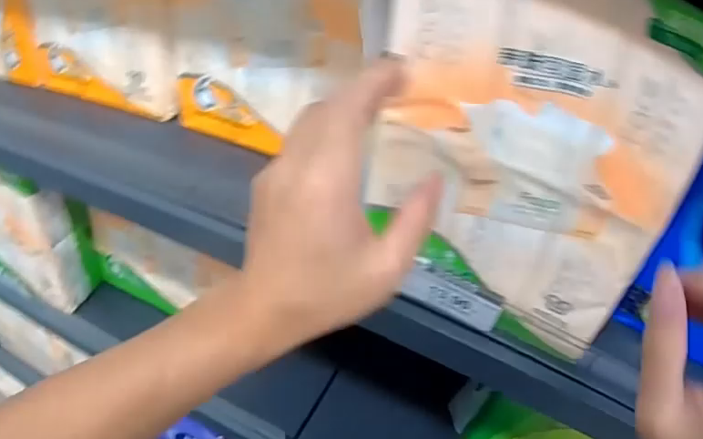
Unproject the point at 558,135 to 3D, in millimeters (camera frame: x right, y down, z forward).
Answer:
(125, -52, 315)

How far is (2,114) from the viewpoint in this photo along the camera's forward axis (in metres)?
0.564

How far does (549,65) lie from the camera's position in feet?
0.973

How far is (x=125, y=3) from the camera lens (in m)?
0.501

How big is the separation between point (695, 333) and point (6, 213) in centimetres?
78.1

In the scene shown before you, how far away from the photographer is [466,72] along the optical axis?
0.322 metres

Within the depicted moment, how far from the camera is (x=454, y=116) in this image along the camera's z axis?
34.1 cm

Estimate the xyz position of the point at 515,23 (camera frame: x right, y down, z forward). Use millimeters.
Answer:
(97, -109, 291)

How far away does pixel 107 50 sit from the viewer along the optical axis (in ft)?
1.781

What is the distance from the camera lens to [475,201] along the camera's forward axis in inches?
14.70

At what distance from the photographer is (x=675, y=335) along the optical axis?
20.3cm

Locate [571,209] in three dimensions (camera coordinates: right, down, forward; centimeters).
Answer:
(14.4, -1.0, 34.3)

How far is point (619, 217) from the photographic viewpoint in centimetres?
32.8

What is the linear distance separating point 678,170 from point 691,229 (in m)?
0.117

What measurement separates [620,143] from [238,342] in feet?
0.801
